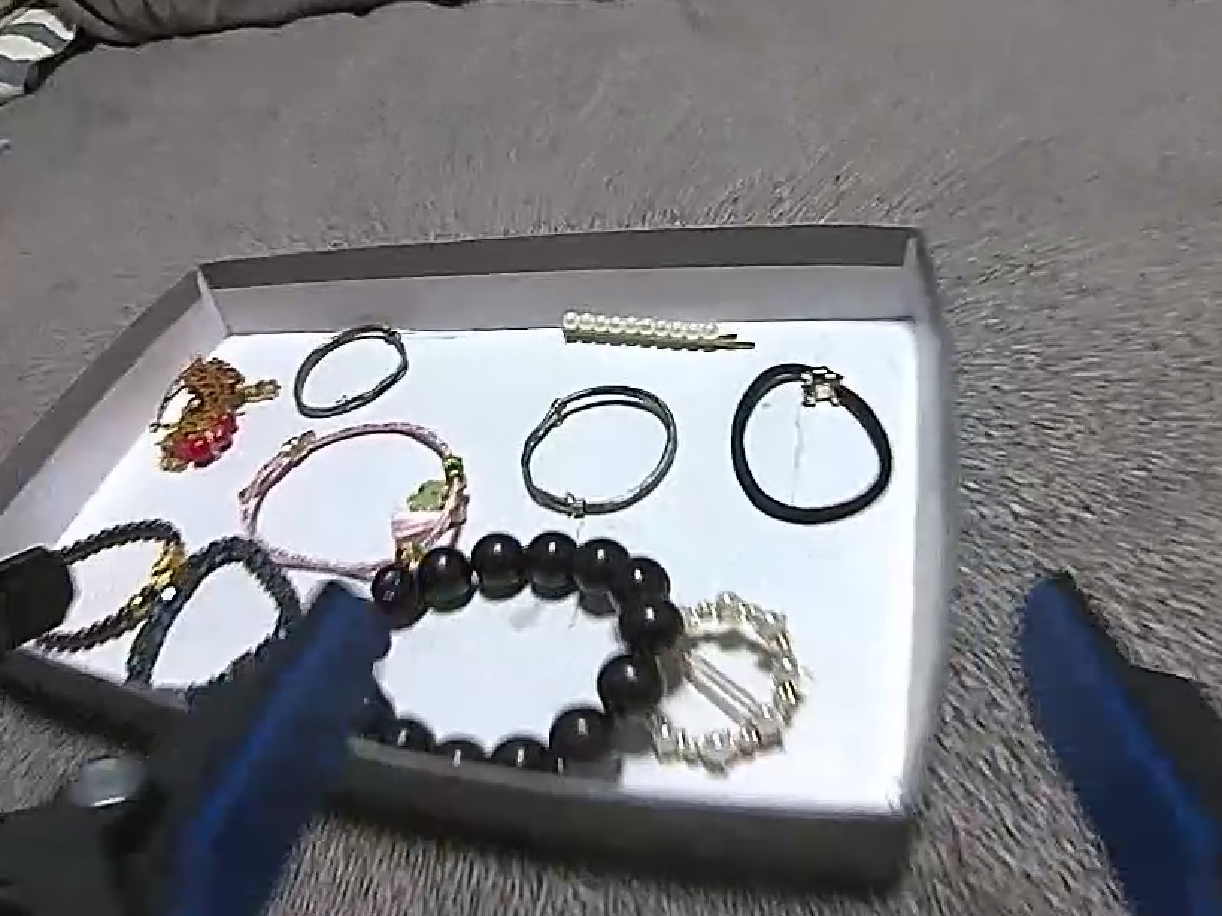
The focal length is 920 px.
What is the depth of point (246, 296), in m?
0.352
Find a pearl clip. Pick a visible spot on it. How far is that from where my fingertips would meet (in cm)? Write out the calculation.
Where the fingertips would meet: pixel (695, 604), depth ≈ 12.9 cm
Pearl clip: pixel (655, 330), depth ≈ 30.7 cm
Ahead = object depth - fingertip depth = 30.7 - 12.9 = 17.8 cm
Right of the fingertips ≈ -1.2 cm
Down from the fingertips ≈ -4.3 cm
Total distance = sqrt(ahead^2 + right^2 + down^2) = sqrt(17.8^2 + (-1.2)^2 + (-4.3)^2) = 18.4 cm
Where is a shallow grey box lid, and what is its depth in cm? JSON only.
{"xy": [939, 449], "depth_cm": 21.7}
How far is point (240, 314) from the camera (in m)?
0.357
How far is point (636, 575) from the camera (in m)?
0.207
